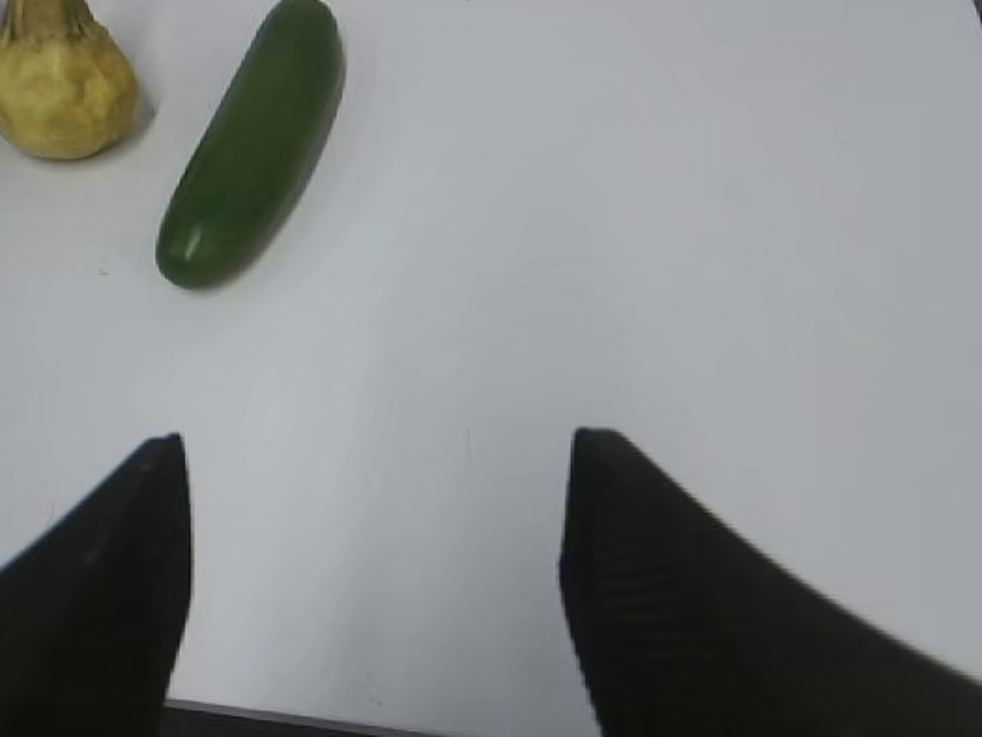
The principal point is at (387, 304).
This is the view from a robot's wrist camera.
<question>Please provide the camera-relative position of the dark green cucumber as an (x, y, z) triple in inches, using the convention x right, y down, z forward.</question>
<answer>-2.2, -2.7, 15.9</answer>
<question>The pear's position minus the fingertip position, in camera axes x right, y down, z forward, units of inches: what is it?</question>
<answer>-5.6, -4.9, 11.0</answer>
